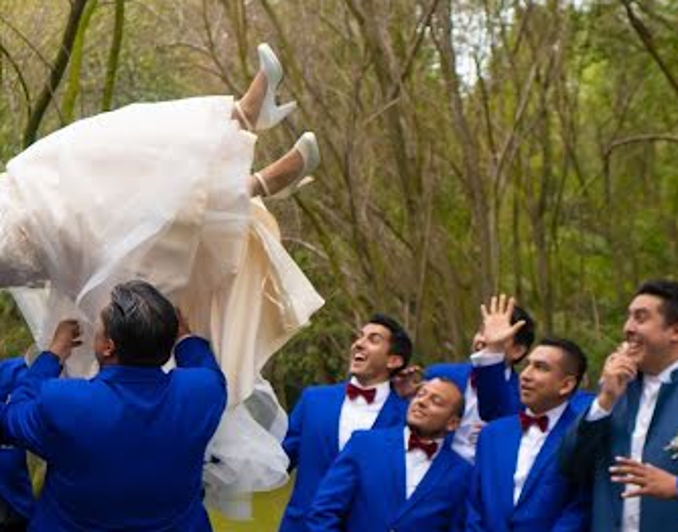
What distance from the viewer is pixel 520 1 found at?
9.39 meters

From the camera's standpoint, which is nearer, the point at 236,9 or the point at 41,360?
the point at 41,360

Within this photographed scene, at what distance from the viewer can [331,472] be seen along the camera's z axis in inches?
189

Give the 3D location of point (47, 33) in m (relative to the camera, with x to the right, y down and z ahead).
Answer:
(-2.19, -1.75, 10.05)

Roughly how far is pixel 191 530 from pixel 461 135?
494 cm

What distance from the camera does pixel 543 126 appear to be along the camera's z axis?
9.20 m

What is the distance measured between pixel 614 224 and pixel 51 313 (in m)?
9.30

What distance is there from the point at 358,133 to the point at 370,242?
28.5 inches

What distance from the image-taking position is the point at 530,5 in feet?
28.2

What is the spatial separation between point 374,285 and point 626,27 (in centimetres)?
330

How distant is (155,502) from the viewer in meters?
3.77

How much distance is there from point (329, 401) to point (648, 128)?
26.0 ft

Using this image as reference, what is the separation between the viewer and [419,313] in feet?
28.9

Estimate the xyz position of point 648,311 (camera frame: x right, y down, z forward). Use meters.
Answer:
(0.97, 0.15, 4.32)

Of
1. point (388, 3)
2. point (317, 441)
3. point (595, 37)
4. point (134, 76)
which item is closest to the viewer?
point (317, 441)

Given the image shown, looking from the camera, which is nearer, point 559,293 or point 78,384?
point 78,384

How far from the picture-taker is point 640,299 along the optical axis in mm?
4358

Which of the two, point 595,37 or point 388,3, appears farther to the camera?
point 595,37

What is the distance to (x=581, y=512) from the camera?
4530 millimetres

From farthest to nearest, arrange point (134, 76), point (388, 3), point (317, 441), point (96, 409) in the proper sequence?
1. point (134, 76)
2. point (388, 3)
3. point (317, 441)
4. point (96, 409)

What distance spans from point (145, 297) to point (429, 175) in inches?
206

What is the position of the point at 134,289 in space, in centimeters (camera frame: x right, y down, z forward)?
(-56, 6, 363)

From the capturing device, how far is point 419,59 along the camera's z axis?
10030 mm
